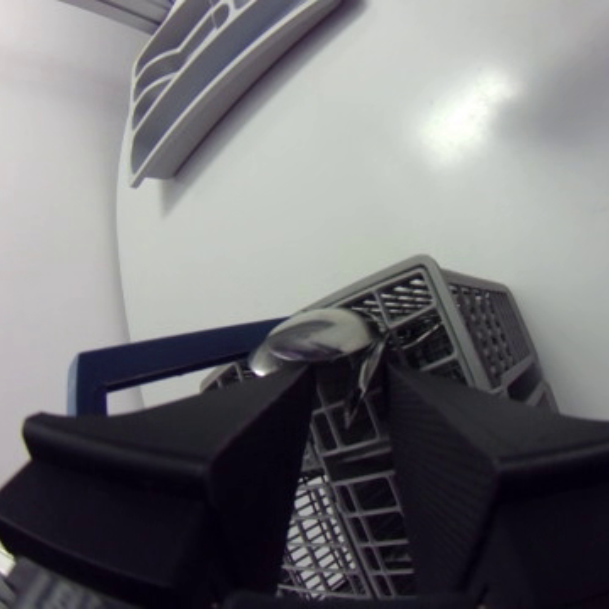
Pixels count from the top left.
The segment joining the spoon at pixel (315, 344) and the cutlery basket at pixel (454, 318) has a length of 0.043 meters.
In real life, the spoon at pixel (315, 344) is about 0.036 meters long.
